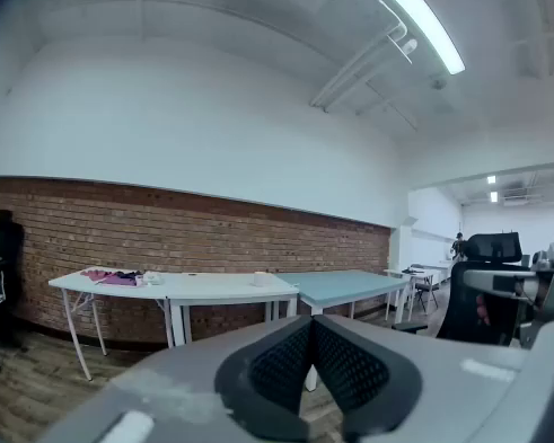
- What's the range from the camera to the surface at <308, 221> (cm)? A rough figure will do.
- 178 cm.
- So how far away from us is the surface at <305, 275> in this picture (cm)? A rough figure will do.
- 153 cm.
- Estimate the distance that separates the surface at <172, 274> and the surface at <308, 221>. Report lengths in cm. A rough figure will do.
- 134 cm.
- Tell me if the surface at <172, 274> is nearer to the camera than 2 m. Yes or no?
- Yes.
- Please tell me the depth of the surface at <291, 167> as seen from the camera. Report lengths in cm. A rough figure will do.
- 159 cm.
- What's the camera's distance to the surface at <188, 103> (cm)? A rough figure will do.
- 125 cm.
